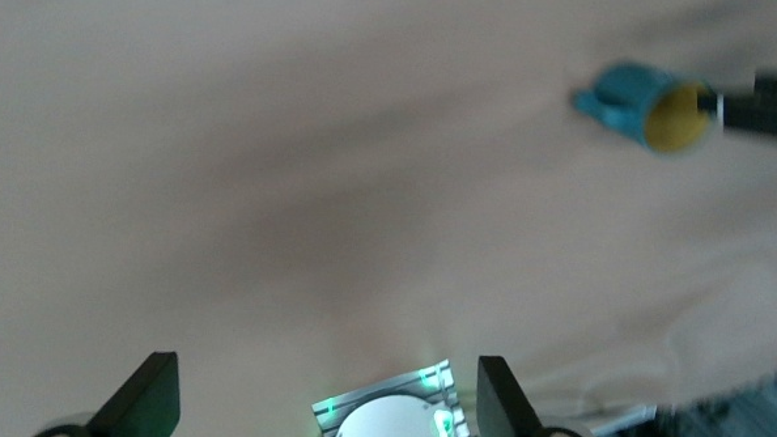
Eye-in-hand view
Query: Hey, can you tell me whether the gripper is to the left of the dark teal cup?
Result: Yes
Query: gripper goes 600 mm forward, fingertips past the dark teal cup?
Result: Yes
